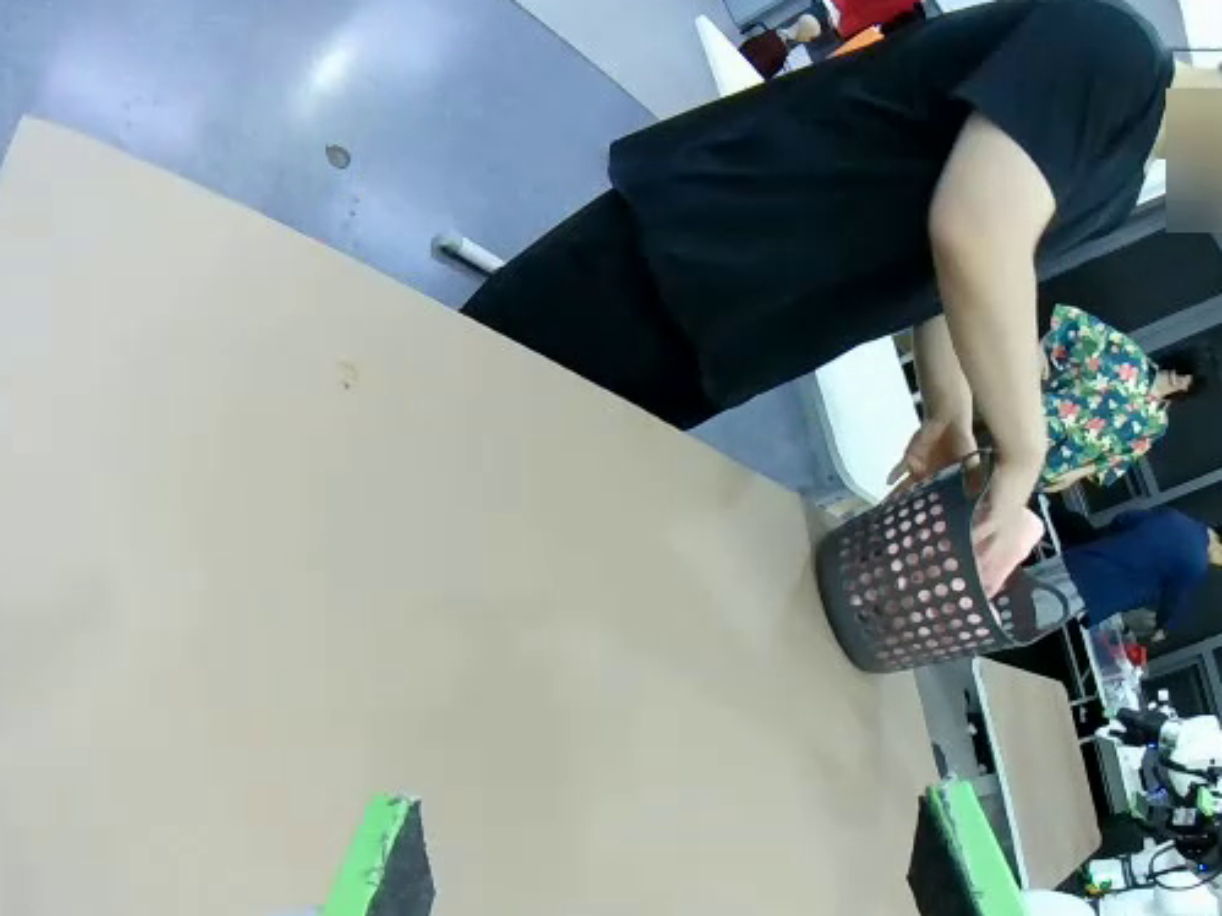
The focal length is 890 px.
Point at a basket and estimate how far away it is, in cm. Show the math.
Pixel: (904, 598)
Opposite edges: (891, 501), (971, 655)
Size in the image = √((971 - 891)² + (655 - 501)²) = 174 px
Actual size ≈ 20.4 cm
Depth = focal length · actual size / size in the image = 890 · 20.4 / 174 = 104.3 cm
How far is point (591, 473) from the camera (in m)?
0.73
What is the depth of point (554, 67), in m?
3.00
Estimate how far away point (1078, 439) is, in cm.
293.7
